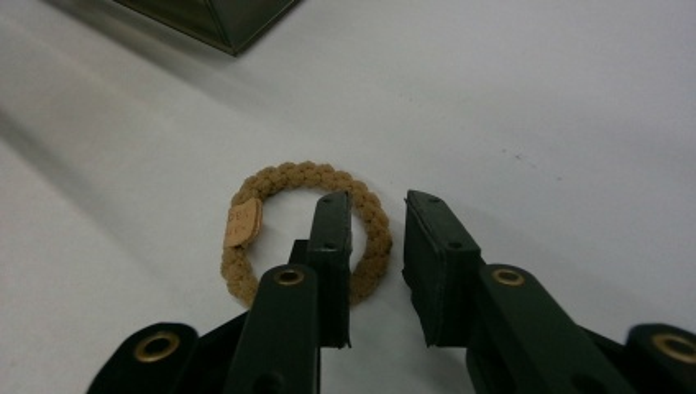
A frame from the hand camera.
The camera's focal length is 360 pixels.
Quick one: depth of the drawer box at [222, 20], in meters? ~0.150 meters
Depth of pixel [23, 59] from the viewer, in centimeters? ~18.8 centimeters
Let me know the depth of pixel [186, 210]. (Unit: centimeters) ~13.2 centimeters
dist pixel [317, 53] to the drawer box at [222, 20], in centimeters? ~4.3 centimeters
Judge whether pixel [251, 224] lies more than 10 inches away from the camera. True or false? false
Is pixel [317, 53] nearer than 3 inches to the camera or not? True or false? false
